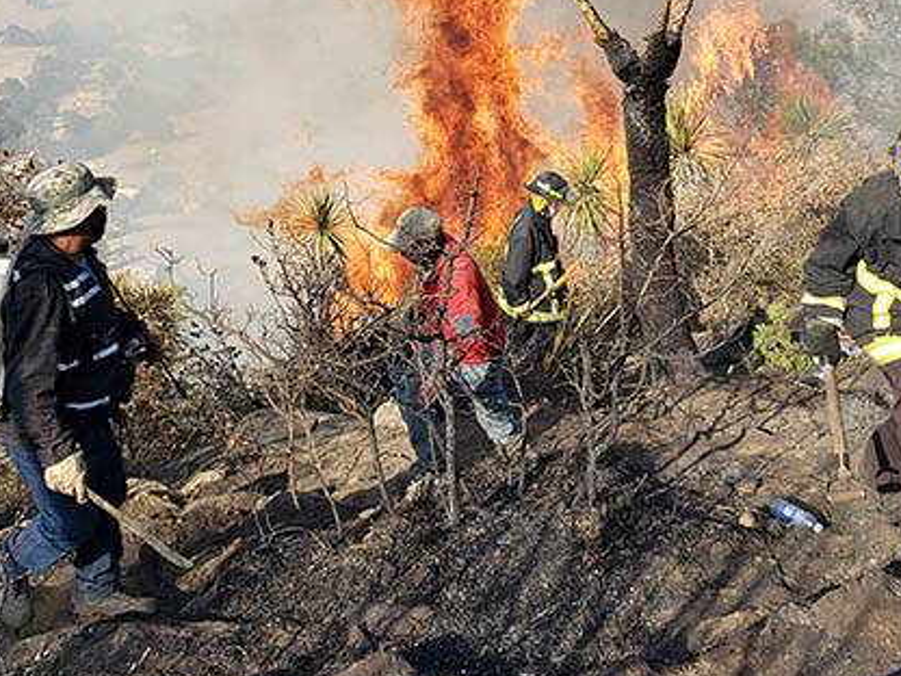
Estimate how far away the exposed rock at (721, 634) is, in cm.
420.7
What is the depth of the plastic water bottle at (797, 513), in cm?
505.9
